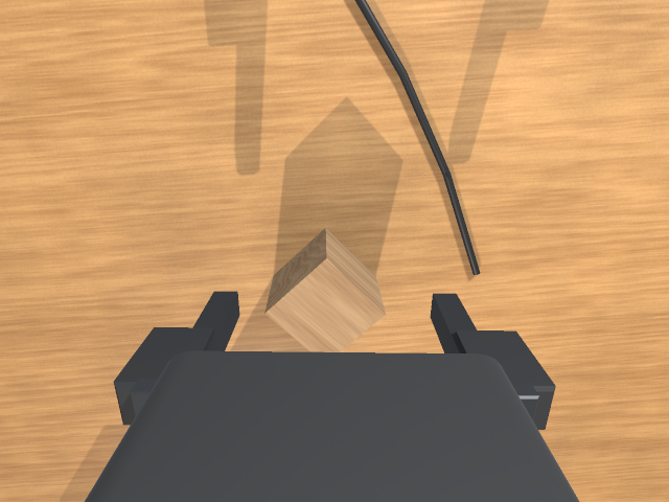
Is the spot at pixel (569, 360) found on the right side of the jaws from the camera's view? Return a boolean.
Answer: true
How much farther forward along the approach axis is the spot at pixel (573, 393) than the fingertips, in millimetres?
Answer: roughly 37 millimetres
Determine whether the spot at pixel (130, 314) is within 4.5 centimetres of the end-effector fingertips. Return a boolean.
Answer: false
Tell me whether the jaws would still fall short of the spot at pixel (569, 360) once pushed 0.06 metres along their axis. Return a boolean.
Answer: false
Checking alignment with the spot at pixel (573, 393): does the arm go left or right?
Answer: right
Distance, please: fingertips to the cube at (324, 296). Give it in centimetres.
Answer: roughly 0.6 centimetres
